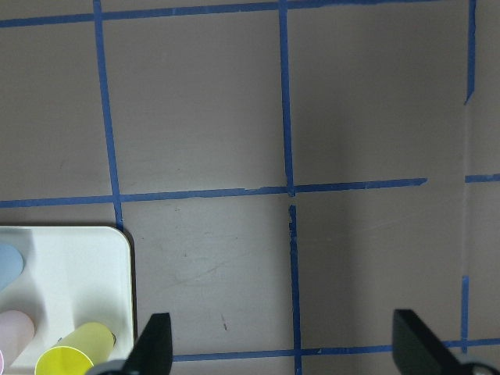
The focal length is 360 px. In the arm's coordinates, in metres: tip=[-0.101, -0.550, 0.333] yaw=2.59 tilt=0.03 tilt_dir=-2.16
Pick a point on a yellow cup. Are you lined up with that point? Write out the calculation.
Yellow cup: pixel (86, 348)
Spot straight below the gripper: (263, 210)
Offset right in the image ≈ -0.227 m
Offset up in the image ≈ -0.160 m
Image right, in the arm's axes = (cos(yaw), sin(yaw)) = (cos(2.59), sin(2.59)) = (-0.852, 0.524)
Image up, in the arm's axes = (-sin(yaw), cos(yaw)) = (-0.524, -0.852)
Move = offset right × image right + offset up × image up = -0.227 × (-0.852, 0.524) + (-0.160) × (-0.524, -0.852) = (0.277, 0.017) m
New position = tip + move = (-0.101, -0.550) + (0.277, 0.017) = (0.176, -0.533) m
Distance to move = √(0.277² + 0.017²) = 0.278 m
Lined up (within 0.02 m)? 0.278 ≥ 0.02, so no
